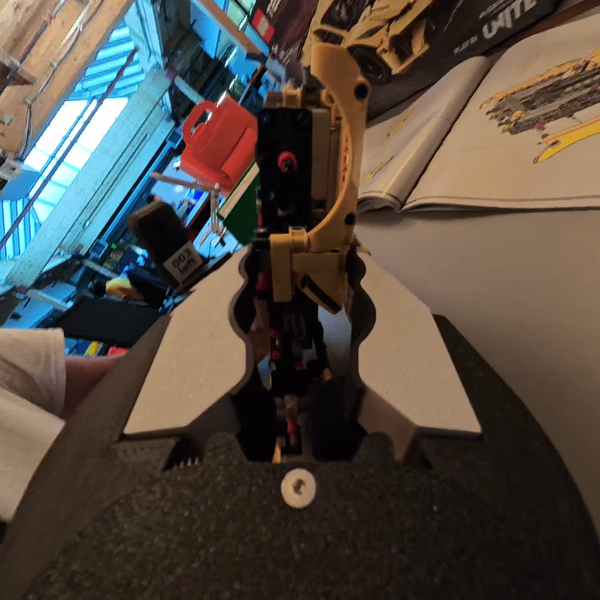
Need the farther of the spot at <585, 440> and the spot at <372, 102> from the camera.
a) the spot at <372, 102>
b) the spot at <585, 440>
a) the spot at <372, 102>
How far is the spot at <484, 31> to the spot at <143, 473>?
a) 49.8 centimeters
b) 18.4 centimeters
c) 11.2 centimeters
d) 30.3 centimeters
a) 49.8 centimeters
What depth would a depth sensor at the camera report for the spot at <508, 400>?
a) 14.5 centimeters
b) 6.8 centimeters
b) 6.8 centimeters
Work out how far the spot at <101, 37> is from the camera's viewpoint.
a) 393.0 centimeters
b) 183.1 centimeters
a) 393.0 centimeters
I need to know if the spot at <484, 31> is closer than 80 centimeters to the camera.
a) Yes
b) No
a) Yes
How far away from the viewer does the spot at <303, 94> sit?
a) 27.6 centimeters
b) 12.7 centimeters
b) 12.7 centimeters
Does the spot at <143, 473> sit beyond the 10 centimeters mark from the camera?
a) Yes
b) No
b) No
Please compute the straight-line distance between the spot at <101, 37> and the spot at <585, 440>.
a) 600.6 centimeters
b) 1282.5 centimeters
a) 600.6 centimeters
